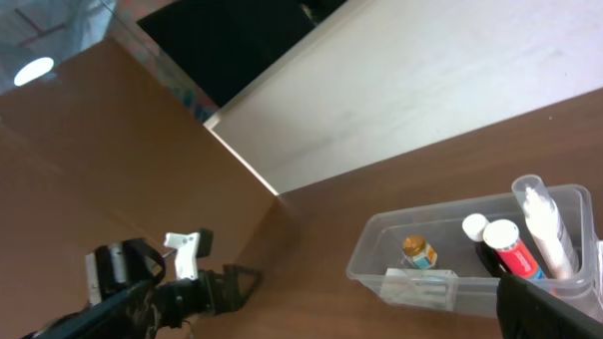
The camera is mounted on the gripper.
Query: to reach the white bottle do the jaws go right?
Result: yes
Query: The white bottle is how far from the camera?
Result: 355 mm
